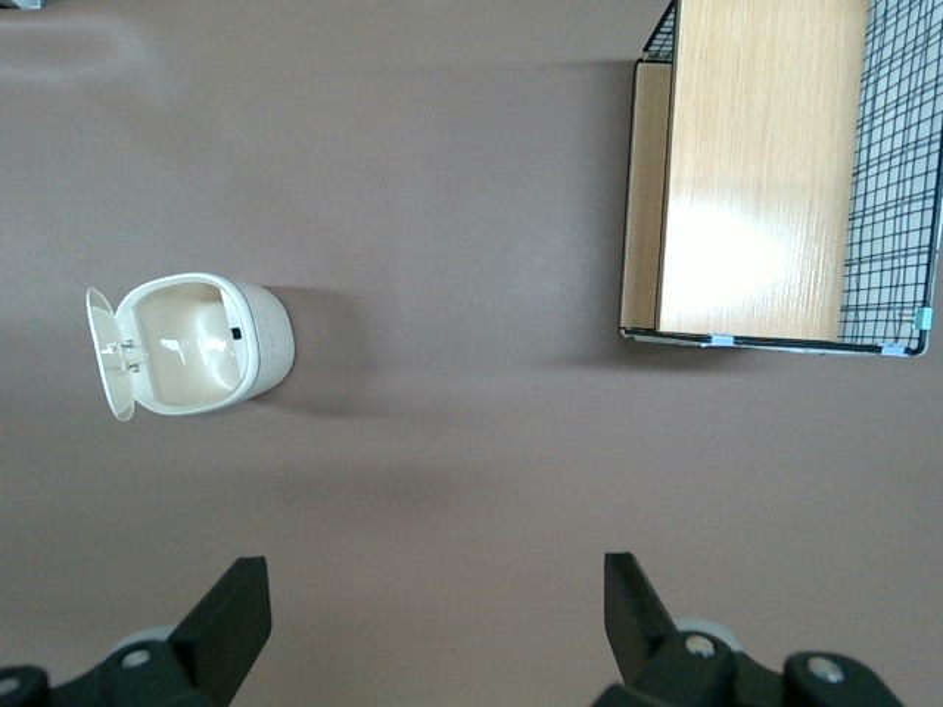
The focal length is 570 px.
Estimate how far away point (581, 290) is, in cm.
64.5
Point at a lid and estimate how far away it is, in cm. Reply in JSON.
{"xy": [102, 355], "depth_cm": 47.8}
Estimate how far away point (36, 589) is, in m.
0.690
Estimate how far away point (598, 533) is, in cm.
66.6
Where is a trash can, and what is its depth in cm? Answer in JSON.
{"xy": [201, 342], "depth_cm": 57.9}
